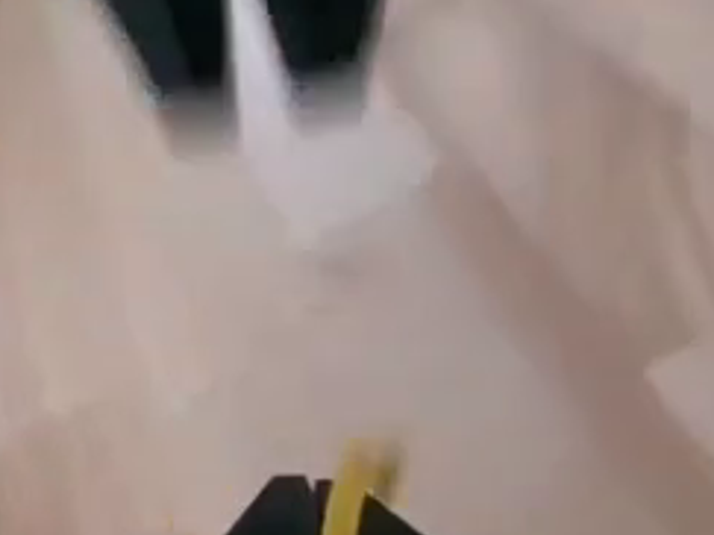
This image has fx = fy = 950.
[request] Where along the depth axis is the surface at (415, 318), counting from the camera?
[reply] Relative to the camera, the surface at (415, 318) sits at a depth of 21.6 centimetres.
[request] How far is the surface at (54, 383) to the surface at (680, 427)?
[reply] A string stretched from the surface at (54, 383) to the surface at (680, 427) would measure 14.8 centimetres.
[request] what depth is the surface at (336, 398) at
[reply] The surface at (336, 398) appears at a camera distance of 20.7 centimetres.
